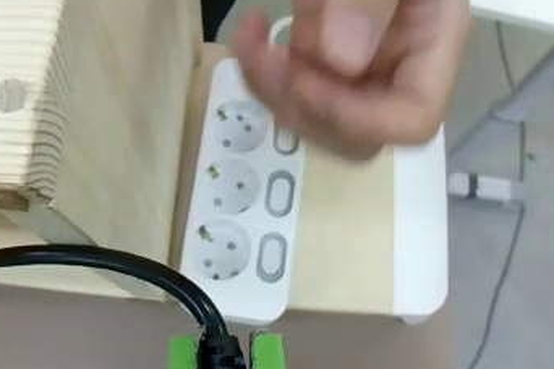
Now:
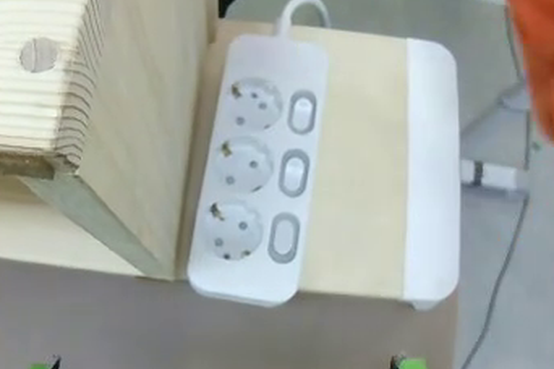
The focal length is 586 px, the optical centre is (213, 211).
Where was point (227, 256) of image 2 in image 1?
[216, 276]
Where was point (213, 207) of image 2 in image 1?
[201, 229]
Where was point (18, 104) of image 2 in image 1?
out of view
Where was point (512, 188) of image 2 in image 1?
[508, 199]
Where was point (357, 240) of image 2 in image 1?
[345, 257]
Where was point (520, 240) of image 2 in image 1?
[518, 250]
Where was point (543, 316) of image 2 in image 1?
[543, 325]
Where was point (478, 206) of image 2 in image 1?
[473, 218]
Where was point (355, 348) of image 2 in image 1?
[347, 364]
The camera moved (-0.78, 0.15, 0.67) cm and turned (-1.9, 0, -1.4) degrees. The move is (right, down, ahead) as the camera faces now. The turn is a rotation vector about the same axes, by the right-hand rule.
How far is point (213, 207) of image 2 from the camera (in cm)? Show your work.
Same point in image 1: (201, 229)
Lens distortion: small
With the camera's turn undone = (201, 229) rotated by (1.9, 0, 1.4) degrees = (201, 209)
Disparity in x = 201 - 213 = -12 px
Pixels from centre = 201 - 213 = -12 px
Depth = (focal length * move right - pixels from centre * move ahead) / disparity = (586 * (-0.78) - (-12) * 0.67) / (-12) = (-457.08 - (-8.04)) / (-12) = -449.04 / (-12) = 37.4 cm
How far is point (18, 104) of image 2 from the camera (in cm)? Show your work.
Same point in image 1: out of view, so can't triangulate
Depth: about 11.1 cm
